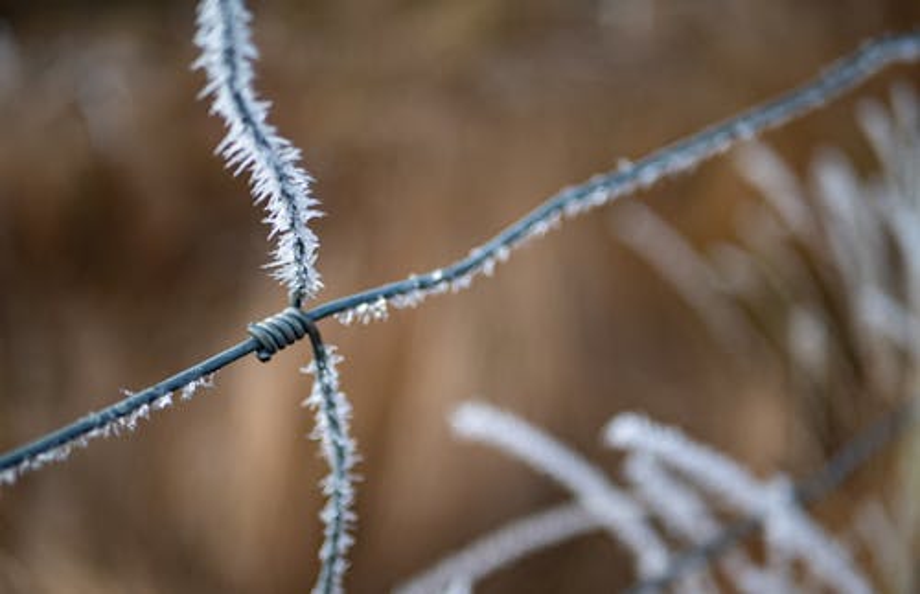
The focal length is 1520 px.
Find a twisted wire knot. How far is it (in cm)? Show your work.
Location: (280, 331)
Endpoints: (258, 342), (310, 317)
Apparent size = √((310 - 258)² + (342 - 317)²) = 58 px
Actual size ≈ 1.1 cm
Distance = focal length × actual size / apparent size = 1520 × 1.1 / 58 = 28.8 cm
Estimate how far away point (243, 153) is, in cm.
26.6
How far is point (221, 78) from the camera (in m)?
0.261
